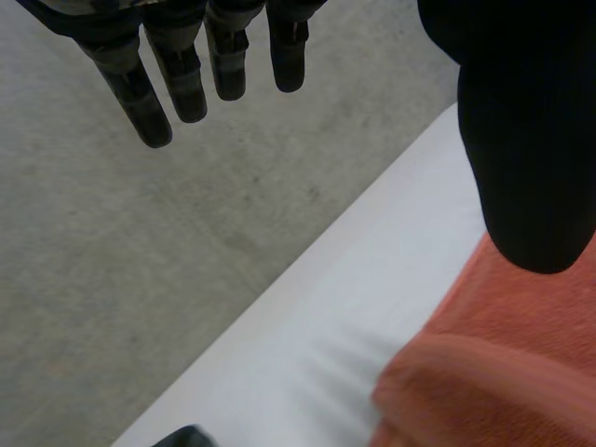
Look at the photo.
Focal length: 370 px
Which is the far one, the point at column 331, row 280 or the point at column 309, row 60? Answer in a sentence. Of the point at column 331, row 280 and the point at column 309, row 60, the one with the larger depth is the point at column 309, row 60.
distance the point at column 120, row 211 and the point at column 331, row 280
(Unit: centimetres) Answer in a sentence. The actual distance between the point at column 120, row 211 and the point at column 331, row 280 is close to 37.1cm.
What is the distance between the point at column 401, row 99 and the point at column 309, row 60, measured point to point (centimetres)? Answer in a sentence. The distance from the point at column 401, row 99 to the point at column 309, row 60 is 23.7cm.
how far away is the point at column 14, row 176 from the point at column 480, row 391
(Unit: centimetres) Answer in a sentence. The vector from the point at column 480, row 391 to the point at column 14, row 176 has a length of 66.3cm.
Is the distance from the camera to the point at column 120, row 211 smaller than the distance from the camera to the point at column 401, row 99? Reply YES or NO. YES
